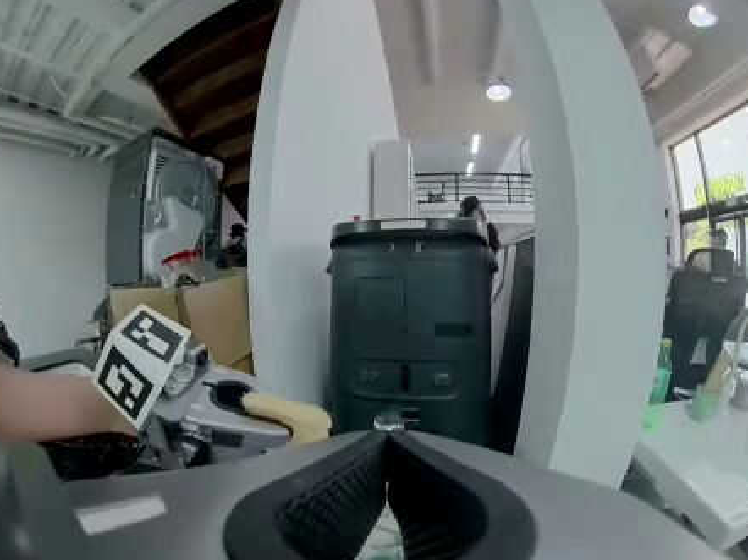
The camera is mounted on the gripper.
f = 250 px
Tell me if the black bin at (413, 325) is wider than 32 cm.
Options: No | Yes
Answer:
Yes
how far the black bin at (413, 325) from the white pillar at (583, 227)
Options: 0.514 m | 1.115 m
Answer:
0.514 m
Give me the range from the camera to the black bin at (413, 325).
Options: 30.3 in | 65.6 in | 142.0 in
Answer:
30.3 in
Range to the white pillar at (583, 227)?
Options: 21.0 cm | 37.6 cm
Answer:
37.6 cm
